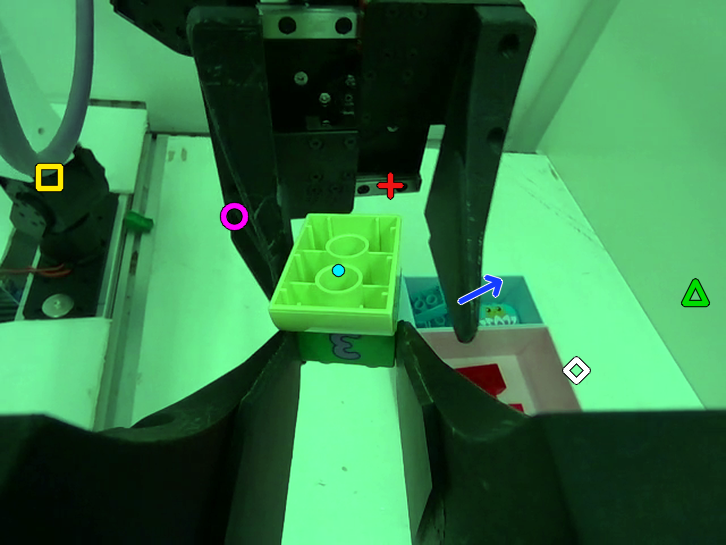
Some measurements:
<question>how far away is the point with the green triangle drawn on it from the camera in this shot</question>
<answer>approximately 59.4 cm</answer>
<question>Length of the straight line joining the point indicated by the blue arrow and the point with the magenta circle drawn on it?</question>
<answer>approximately 44.9 cm</answer>
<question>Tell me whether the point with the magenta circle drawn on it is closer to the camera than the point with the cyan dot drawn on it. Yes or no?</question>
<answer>no</answer>
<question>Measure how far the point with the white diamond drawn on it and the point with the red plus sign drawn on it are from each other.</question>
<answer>approximately 48.2 cm</answer>
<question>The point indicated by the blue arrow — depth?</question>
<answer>approximately 56.8 cm</answer>
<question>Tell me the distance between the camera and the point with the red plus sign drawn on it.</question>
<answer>approximately 21.8 cm</answer>
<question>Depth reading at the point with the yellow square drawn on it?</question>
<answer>approximately 41.9 cm</answer>
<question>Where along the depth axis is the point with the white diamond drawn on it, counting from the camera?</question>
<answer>approximately 58.4 cm</answer>
